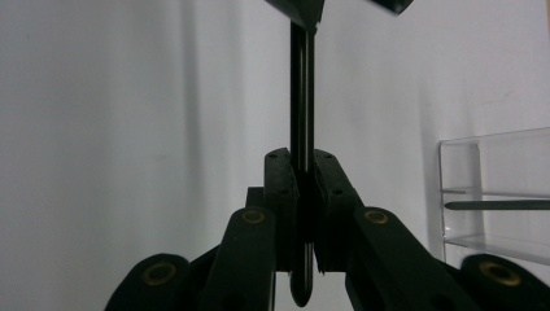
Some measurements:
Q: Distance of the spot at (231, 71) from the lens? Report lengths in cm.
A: Around 16.9 cm
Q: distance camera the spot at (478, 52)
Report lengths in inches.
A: Around 10.8 in
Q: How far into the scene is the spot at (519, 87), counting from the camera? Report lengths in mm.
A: Around 299 mm
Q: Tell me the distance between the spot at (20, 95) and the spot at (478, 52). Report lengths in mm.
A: Around 355 mm
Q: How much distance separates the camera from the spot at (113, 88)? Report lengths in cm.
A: Around 14.2 cm
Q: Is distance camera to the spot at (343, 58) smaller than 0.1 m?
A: Nope
